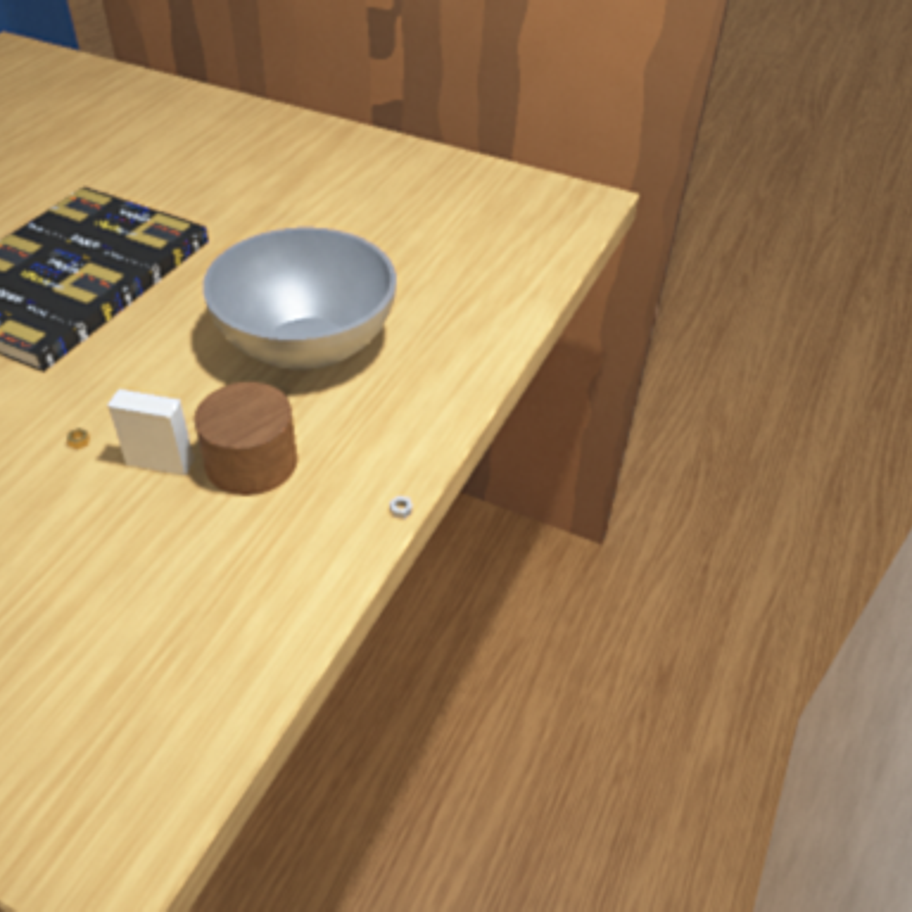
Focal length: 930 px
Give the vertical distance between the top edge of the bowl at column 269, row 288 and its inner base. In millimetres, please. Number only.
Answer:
55
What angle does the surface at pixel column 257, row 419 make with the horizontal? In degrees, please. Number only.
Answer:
0
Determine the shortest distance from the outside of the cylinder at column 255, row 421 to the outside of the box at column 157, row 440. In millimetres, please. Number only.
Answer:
8
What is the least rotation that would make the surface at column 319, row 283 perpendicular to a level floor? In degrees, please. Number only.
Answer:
42
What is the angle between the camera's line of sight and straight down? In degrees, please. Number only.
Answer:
44
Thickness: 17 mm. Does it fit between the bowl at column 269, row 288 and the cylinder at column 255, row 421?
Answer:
yes
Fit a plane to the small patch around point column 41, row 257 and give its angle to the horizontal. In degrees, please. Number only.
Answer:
0
